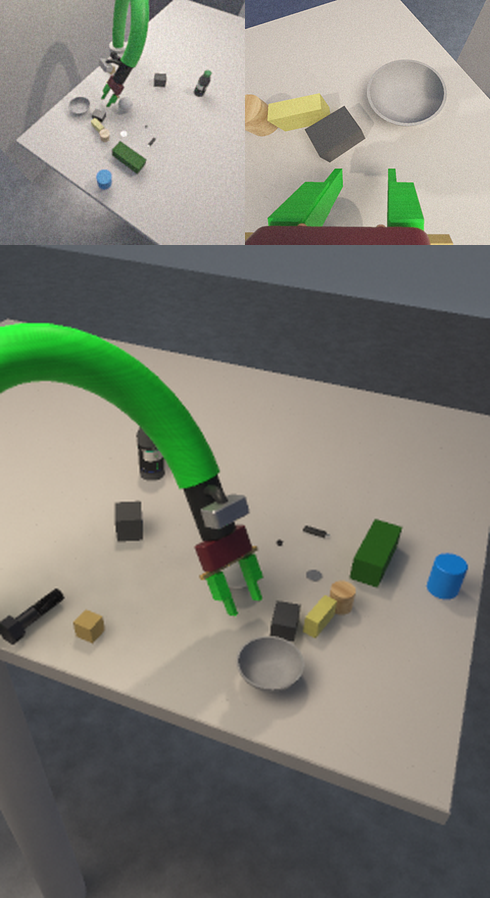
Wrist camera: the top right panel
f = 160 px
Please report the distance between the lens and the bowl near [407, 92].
The bowl near [407, 92] sits about 20.0 centimeters away.

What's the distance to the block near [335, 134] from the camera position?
The block near [335, 134] sits about 16.3 centimeters away.

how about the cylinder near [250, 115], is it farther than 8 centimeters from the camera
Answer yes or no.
yes

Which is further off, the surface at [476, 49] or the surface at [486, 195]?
The surface at [476, 49], I'd say.

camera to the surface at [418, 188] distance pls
Roughly 15.7 centimeters from the viewpoint.

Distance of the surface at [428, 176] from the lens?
The surface at [428, 176] sits about 16.1 centimeters away.

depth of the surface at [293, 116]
About 17.9 centimeters.

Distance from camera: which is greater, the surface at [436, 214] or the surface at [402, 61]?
Farther: the surface at [402, 61]

